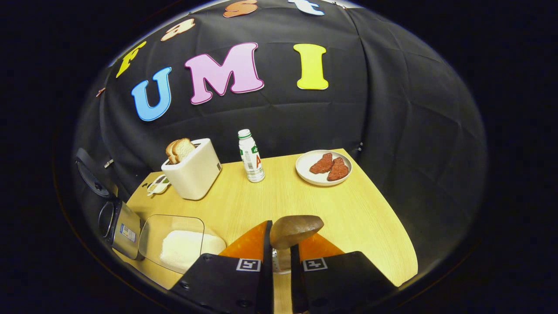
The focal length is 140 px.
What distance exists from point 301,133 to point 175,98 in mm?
754

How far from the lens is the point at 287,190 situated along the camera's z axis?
45.4cm

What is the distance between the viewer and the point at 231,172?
1.963ft

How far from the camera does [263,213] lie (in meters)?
0.38

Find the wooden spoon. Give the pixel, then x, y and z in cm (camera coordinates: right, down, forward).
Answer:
(295, 230), at (1.1, 5.3, 8.4)

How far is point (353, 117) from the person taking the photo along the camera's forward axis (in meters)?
0.74

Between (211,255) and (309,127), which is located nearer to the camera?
(211,255)

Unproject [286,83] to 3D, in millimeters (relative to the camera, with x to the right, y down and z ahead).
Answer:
(32, -438, 597)

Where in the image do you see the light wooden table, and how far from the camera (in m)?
(357, 218), 0.302 m

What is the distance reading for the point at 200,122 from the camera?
2.080ft

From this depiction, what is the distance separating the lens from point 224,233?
12.37 inches

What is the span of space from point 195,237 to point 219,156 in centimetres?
56.9

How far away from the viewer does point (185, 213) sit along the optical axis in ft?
1.23

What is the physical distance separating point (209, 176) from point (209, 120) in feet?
1.16

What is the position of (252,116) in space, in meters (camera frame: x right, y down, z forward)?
(-0.140, -0.256, 0.669)

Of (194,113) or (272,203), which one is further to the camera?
(194,113)

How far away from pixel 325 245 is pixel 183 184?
470mm

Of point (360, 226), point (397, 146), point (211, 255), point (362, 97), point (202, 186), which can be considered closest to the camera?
point (211, 255)

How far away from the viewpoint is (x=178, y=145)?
0.39 meters
